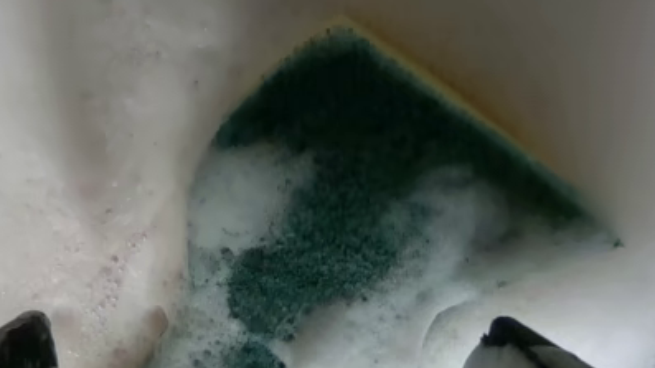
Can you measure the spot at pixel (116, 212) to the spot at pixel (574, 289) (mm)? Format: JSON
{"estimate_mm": 99}
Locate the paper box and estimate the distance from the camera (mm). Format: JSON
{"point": null, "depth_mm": null}
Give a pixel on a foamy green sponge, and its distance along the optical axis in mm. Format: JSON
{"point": [363, 170], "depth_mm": 98}
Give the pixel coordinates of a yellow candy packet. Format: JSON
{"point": null}
